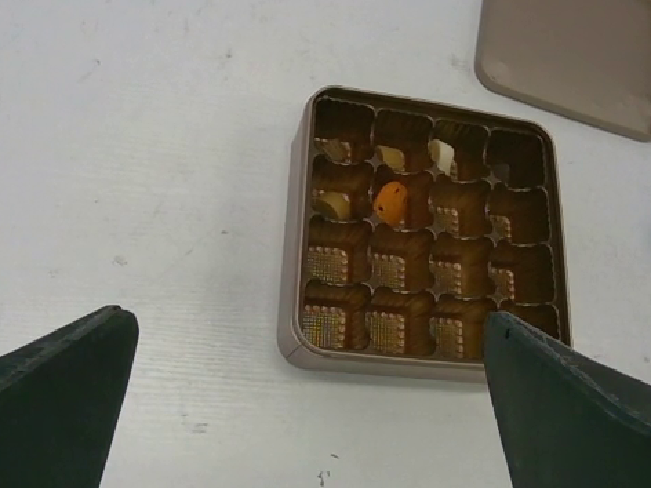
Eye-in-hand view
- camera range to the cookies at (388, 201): 16.2in
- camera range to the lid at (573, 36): 21.6in
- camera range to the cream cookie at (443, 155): 17.1in
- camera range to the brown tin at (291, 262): 15.1in
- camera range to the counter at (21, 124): 16.0in
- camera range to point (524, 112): 20.0in
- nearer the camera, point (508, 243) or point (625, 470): point (625, 470)
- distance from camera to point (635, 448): 3.0in
